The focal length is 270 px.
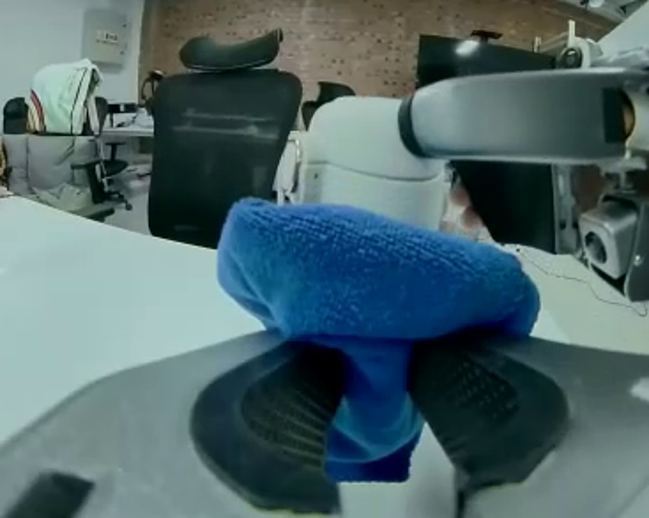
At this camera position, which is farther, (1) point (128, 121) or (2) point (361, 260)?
(1) point (128, 121)

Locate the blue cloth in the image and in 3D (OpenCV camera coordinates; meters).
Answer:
(375,280), at (0.015, 0.006, 0.078)

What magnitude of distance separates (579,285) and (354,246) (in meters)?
2.499

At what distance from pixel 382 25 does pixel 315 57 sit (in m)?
0.755

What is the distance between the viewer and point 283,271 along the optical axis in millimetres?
81

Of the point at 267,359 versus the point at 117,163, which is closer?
the point at 267,359

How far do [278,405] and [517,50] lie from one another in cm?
274.5

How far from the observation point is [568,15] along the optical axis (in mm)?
1320

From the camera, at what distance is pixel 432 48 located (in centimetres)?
162.8

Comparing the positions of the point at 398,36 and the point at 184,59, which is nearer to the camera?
the point at 184,59

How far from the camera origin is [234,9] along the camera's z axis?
2.045m

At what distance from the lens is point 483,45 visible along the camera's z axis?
4.933 ft

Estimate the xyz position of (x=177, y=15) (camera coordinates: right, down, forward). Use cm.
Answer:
(-185.4, -264.3, 214.1)

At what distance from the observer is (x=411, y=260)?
7.4 cm

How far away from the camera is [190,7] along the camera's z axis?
208.6 cm

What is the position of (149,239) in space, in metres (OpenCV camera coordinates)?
(-0.284, -0.019, 0.412)

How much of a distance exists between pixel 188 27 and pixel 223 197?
10.010ft

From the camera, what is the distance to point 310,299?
3.25 inches
